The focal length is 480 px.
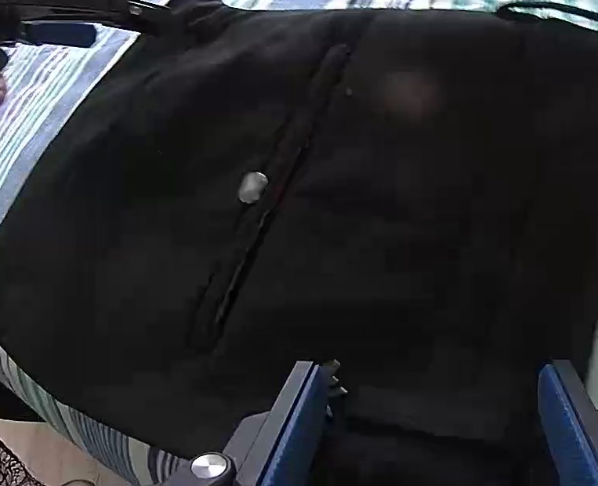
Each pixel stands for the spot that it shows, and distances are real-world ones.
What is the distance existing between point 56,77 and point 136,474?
418 millimetres

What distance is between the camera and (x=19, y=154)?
15.03 inches

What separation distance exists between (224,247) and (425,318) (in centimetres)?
7.5

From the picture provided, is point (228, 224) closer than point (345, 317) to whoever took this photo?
No

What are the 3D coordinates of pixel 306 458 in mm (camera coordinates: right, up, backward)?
(0, -45, -95)

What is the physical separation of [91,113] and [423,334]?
22.8 centimetres

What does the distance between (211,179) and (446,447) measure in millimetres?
131

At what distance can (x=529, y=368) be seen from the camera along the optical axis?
119 mm

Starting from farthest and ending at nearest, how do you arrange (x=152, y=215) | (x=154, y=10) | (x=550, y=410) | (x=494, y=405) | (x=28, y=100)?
(x=28, y=100)
(x=154, y=10)
(x=152, y=215)
(x=494, y=405)
(x=550, y=410)

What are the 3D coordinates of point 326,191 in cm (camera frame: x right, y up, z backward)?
(0.9, 1.7, -16.2)

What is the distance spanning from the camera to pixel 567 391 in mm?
88

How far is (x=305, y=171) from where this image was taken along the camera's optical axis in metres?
0.169

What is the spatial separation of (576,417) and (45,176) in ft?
0.890

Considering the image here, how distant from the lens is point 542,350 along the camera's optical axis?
119mm

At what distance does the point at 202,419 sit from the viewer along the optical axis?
5.68 inches

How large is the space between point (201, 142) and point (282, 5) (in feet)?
0.605

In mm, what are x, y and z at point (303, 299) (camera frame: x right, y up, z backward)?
(1, -17, -148)

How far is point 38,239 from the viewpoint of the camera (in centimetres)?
21.9

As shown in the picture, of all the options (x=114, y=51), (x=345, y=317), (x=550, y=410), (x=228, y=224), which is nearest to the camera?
(x=550, y=410)

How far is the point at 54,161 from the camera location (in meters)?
0.251

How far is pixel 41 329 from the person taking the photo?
191 mm

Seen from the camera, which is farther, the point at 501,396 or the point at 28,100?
the point at 28,100

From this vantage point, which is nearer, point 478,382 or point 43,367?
point 478,382
